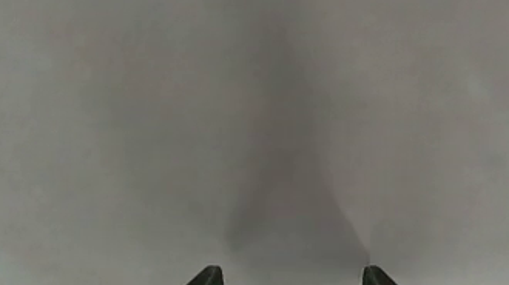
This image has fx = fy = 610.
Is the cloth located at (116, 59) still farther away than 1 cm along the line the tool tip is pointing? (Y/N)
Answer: Y
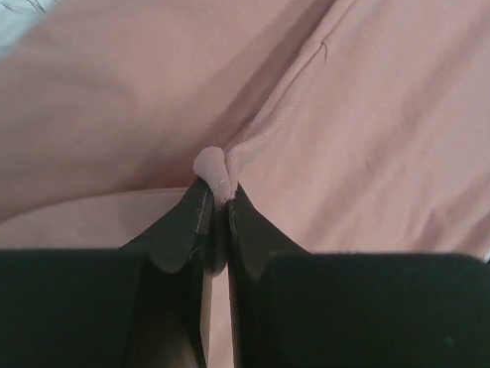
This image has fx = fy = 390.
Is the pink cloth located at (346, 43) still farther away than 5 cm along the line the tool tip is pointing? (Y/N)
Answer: Y
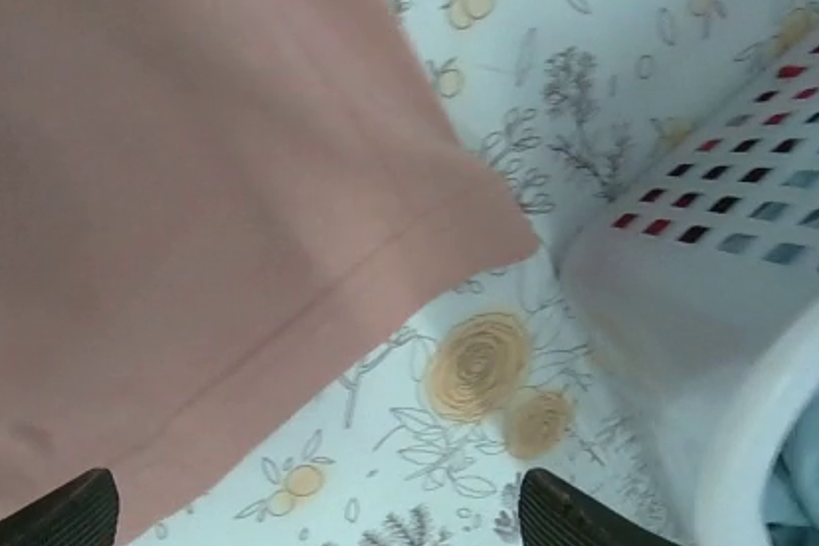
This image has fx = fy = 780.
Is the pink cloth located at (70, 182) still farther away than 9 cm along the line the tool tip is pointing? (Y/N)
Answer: N
